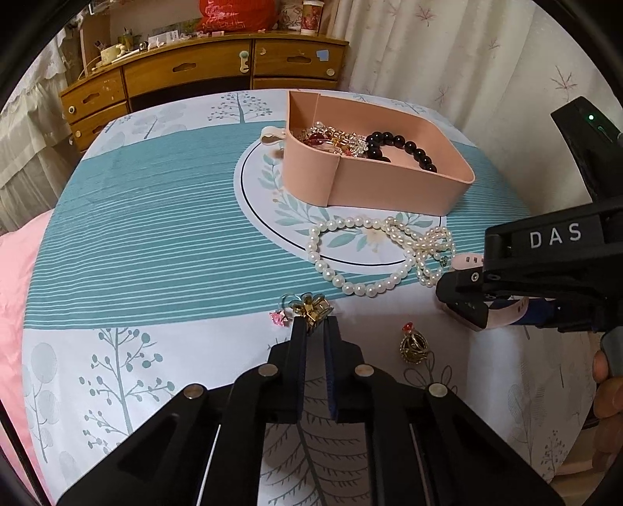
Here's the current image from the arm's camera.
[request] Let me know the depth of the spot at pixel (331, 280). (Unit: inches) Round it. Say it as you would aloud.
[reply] Six inches
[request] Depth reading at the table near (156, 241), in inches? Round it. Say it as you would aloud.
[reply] Six inches
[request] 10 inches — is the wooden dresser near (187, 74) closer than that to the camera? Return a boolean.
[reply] False
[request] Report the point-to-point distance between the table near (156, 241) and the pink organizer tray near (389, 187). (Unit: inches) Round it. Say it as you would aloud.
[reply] Seven inches
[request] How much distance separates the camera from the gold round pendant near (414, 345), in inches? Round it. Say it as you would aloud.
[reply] Five inches
